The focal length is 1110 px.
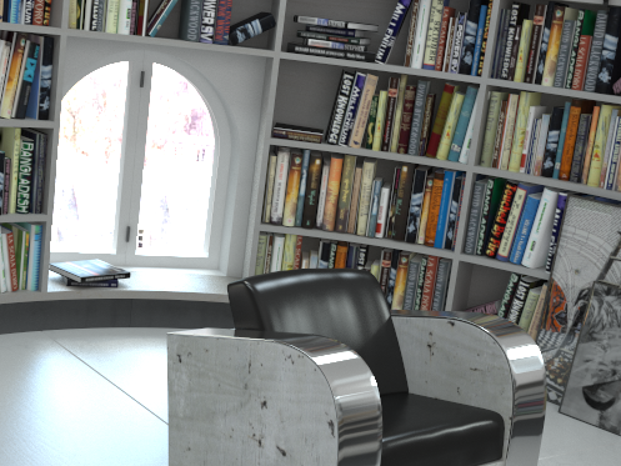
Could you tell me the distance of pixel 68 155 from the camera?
3082cm

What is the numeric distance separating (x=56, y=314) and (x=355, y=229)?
1.37m

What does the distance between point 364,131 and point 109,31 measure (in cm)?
119

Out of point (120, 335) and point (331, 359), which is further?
point (120, 335)

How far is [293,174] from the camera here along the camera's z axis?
16.3 feet

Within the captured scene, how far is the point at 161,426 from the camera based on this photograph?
383cm

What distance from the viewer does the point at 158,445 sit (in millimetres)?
3668

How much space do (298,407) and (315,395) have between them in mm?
75

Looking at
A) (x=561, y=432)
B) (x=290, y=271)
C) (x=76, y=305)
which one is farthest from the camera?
(x=76, y=305)

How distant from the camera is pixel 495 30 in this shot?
471 cm

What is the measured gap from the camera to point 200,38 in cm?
477

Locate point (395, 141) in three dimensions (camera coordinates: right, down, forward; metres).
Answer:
(0.38, -0.41, 4.95)

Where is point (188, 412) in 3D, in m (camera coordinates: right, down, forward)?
(-0.34, 0.50, 3.05)

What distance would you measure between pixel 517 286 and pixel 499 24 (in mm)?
1128

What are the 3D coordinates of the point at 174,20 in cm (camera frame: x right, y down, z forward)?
(-62, -96, 500)

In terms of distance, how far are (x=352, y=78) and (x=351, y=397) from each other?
2510mm

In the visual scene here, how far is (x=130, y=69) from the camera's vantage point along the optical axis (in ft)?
65.4

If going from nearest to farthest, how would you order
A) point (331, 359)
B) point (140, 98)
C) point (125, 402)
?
point (331, 359) < point (125, 402) < point (140, 98)

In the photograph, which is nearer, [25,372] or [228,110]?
[25,372]

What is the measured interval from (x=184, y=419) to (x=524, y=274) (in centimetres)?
215

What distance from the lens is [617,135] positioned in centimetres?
454

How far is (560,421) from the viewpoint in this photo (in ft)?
14.5
